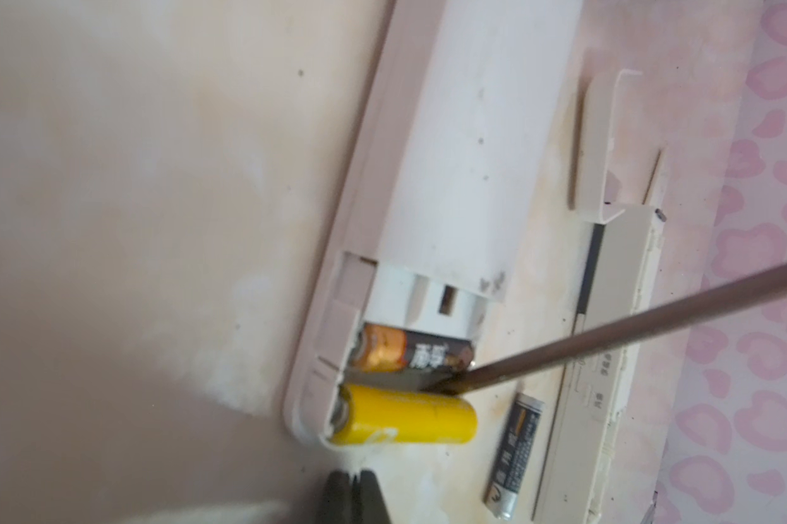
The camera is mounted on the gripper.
- To bring the black-and-gold battery near (414,354) to the loose battery cover near (601,143), is the motion to the right or to the left in the image?
= right
- hey, quick one: which side does the dark battery near (512,455) need to scoot toward to be centred horizontally in the picture?
= left
- If the robot picked up the dark battery near (512,455) and carried it to the yellow battery near (403,416), would that object end up farther from the camera or closer to it than where it started?
= closer
